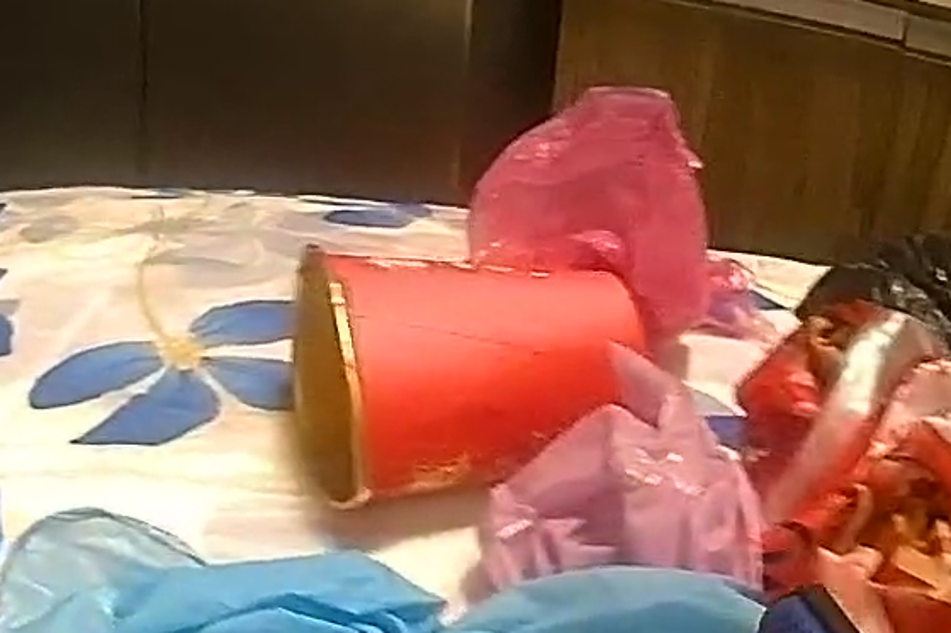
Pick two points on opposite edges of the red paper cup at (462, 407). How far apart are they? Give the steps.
True size ≈ 5.5 cm
Opposite edges: (456, 485), (474, 269)
Size in pixels = √((474 - 456)² + (485 - 269)²) = 217 px
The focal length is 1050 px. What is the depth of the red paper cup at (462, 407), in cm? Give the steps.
Distance from the camera = focal length · true size / size in pixels = 1050 · 5.5 / 217 = 26.6 cm
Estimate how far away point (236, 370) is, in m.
0.329
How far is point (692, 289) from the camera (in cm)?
34.1
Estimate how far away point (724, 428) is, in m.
0.317
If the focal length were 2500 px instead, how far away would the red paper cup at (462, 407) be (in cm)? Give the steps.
Distance from the camera = focal length · true size / size in pixels = 2500 · 5.5 / 217 = 63.4 cm
